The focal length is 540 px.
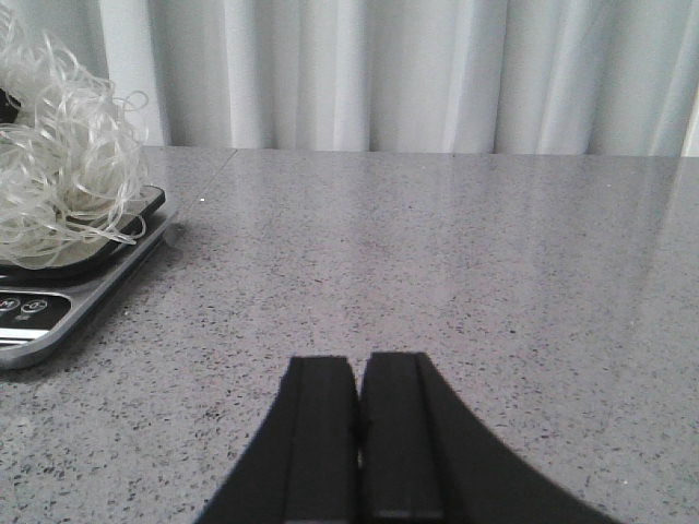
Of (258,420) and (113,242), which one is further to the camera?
(113,242)

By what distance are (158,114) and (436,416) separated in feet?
2.21

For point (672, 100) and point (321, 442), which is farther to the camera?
point (672, 100)

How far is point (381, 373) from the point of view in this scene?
10.0 centimetres

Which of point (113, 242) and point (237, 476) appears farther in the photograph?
point (113, 242)

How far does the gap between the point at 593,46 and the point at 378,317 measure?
0.52 meters

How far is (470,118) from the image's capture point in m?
0.69

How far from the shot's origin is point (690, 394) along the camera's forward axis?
26.4cm

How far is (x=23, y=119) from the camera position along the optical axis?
31.3 cm

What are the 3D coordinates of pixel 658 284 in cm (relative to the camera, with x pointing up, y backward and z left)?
(-2.4, -37.1, -21.3)

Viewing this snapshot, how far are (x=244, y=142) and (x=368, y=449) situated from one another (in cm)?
65.5

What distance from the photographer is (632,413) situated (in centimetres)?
25.1

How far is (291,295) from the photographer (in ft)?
1.13

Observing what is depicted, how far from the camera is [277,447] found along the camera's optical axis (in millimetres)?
78

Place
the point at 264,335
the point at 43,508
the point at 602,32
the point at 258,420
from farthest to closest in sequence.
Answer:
the point at 602,32
the point at 264,335
the point at 258,420
the point at 43,508

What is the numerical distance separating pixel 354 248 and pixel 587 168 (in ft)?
1.22

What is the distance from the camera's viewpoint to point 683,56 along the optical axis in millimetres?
661

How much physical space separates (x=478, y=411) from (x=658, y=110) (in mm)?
618

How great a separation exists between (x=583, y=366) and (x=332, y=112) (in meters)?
0.50

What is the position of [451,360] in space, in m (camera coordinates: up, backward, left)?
(-0.059, -0.284, -0.056)

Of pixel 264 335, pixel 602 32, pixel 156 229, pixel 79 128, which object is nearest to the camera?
pixel 264 335

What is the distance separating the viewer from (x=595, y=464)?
223 millimetres

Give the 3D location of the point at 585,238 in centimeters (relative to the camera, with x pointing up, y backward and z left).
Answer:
(0.9, -44.2, -19.6)
